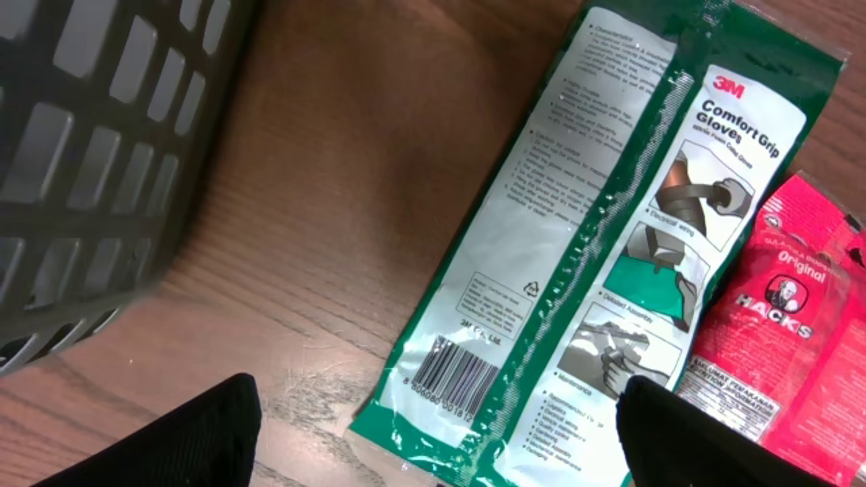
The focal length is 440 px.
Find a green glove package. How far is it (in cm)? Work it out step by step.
Pixel: (684, 94)
Edges: (486, 186), (705, 301)
Apparent size = √((705 - 486)² + (301 - 186)²) = 247 px
Actual size ≈ 12.7 cm
Depth = focal length × actual size / apparent size = 440 × 12.7 / 247 = 22.6 cm
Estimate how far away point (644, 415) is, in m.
0.084
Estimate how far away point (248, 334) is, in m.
0.231
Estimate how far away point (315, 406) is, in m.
0.232
